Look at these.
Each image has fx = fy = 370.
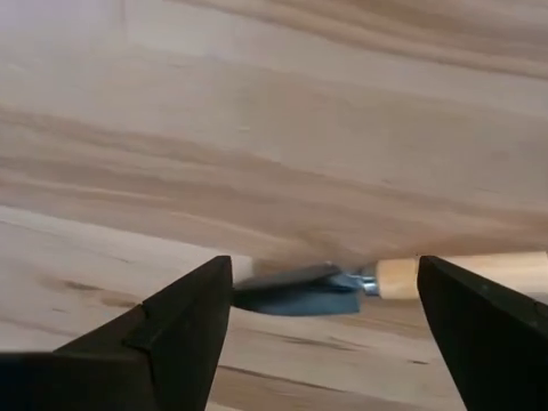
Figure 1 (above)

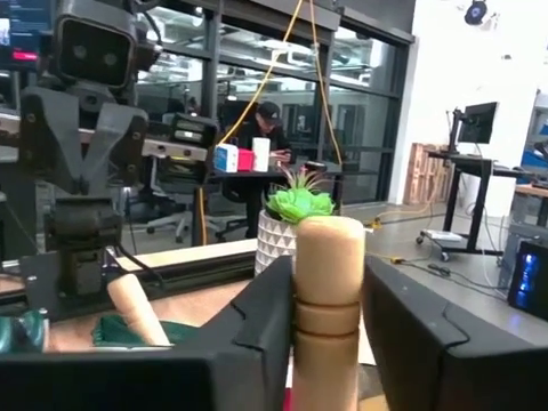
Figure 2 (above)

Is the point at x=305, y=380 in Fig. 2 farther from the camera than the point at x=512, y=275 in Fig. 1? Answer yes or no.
No
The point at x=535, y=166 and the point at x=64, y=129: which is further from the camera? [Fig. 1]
The point at x=64, y=129
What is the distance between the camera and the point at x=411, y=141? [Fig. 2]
About 5.269 m
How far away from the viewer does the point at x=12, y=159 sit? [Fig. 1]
About 0.178 m
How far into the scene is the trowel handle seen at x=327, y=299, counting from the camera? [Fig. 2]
About 0.086 m
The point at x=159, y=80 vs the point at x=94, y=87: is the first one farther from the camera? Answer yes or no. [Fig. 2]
Yes
